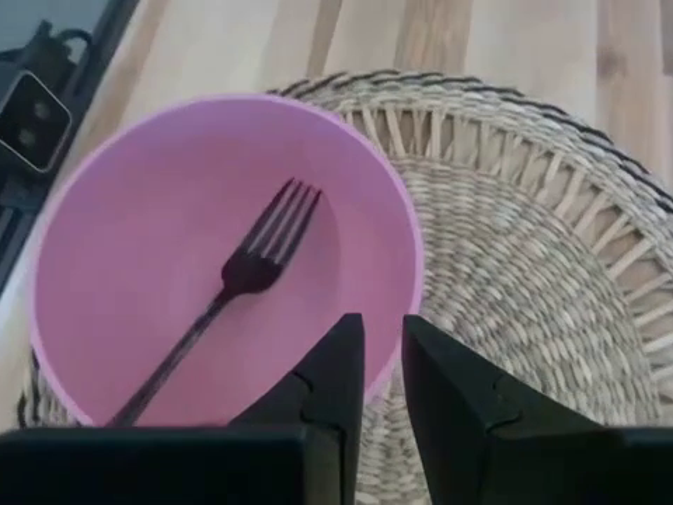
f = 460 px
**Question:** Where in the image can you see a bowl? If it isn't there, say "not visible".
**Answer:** (143, 281)

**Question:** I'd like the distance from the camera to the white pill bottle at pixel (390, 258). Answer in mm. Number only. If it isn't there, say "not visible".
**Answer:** not visible

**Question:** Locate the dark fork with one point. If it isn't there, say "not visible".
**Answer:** (234, 288)

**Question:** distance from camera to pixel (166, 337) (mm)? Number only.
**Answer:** 215

